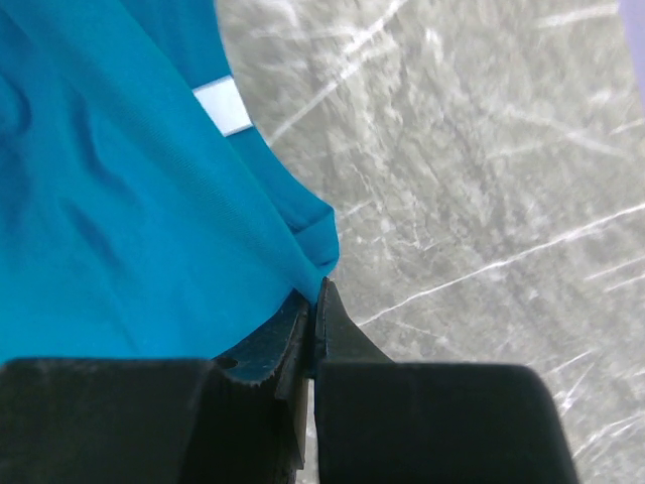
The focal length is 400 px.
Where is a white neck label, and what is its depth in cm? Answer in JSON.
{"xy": [222, 106], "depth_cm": 20.6}
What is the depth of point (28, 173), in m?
0.172
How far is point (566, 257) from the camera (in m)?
0.297
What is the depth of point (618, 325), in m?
0.331
